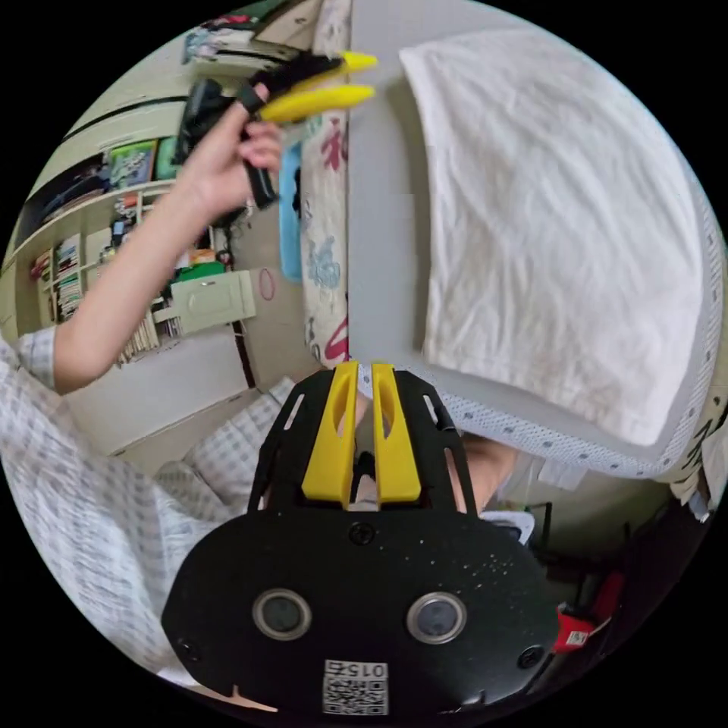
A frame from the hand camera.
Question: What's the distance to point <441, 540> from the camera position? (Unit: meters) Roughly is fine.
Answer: 0.04 m

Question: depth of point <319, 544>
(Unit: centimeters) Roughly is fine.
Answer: 4 cm

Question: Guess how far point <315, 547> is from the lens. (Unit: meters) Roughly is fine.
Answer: 0.04 m

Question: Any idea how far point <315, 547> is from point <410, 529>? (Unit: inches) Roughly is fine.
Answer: 1 in

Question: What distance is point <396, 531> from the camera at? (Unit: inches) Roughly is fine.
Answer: 2 in

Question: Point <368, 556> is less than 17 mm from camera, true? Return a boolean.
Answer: false

